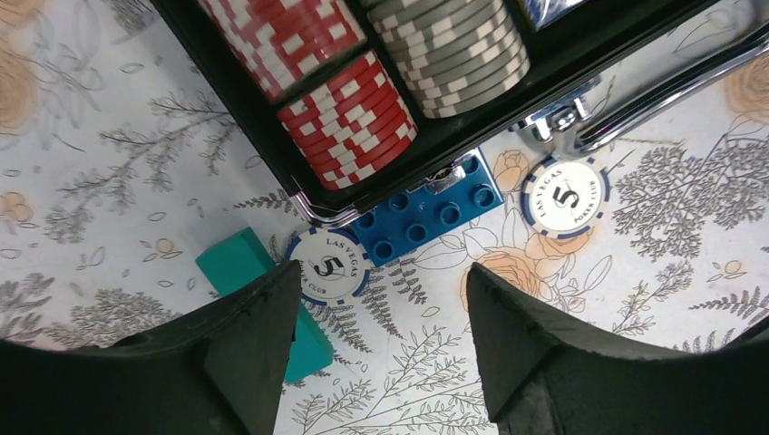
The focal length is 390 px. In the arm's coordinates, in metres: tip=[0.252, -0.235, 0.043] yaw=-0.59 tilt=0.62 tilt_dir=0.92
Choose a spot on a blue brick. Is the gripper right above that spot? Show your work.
Blue brick: pixel (417, 215)
Where the gripper would land: (379, 253)
Gap right in the image: about 0.017 m
Gap up in the image: about 0.016 m
Image right, in the arm's axes = (cos(yaw), sin(yaw)) = (cos(-0.59), sin(-0.59)) = (0.831, -0.556)
Image up, in the arm's axes = (-sin(yaw), cos(yaw)) = (0.556, 0.831)
Move = gap right * image right + gap up * image up = 0.017 * (0.831, -0.556) + 0.016 * (0.556, 0.831) = (0.023, 0.004) m
New position = tip + move = (0.252, -0.235) + (0.023, 0.004) = (0.275, -0.231) m
Distance to move = sqrt(0.023^2 + 0.004^2) = 0.023 m
Lined up (within 0.02 m)? 0.023 >= 0.02, so no
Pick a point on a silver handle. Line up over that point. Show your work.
Silver handle: pixel (714, 67)
Where the gripper would land: (379, 253)
Gap right in the image: about 0.135 m
Gap up in the image: about 0.077 m
Image right, in the arm's axes = (cos(yaw), sin(yaw)) = (cos(-0.59), sin(-0.59)) = (0.831, -0.556)
Image up, in the arm's axes = (-sin(yaw), cos(yaw)) = (0.556, 0.831)
Move = gap right * image right + gap up * image up = 0.135 * (0.831, -0.556) + 0.077 * (0.556, 0.831) = (0.155, -0.011) m
New position = tip + move = (0.252, -0.235) + (0.155, -0.011) = (0.407, -0.246) m
Distance to move = sqrt(0.155^2 + (-0.011)^2) = 0.155 m
Lined up before the move (within 0.02 m)? 0.155 >= 0.02, so no
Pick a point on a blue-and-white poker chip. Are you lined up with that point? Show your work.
Blue-and-white poker chip: pixel (567, 188)
Where the gripper would land: (379, 253)
Gap right in the image: about 0.085 m
Gap up in the image: about 0.027 m
Image right, in the arm's axes = (cos(yaw), sin(yaw)) = (cos(-0.59), sin(-0.59)) = (0.831, -0.556)
Image up, in the arm's axes = (-sin(yaw), cos(yaw)) = (0.556, 0.831)
Move = gap right * image right + gap up * image up = 0.085 * (0.831, -0.556) + 0.027 * (0.556, 0.831) = (0.086, -0.025) m
New position = tip + move = (0.252, -0.235) + (0.086, -0.025) = (0.338, -0.260) m
Distance to move = sqrt(0.086^2 + (-0.025)^2) = 0.090 m
Lined up (within 0.02 m)? 0.090 >= 0.02, so no
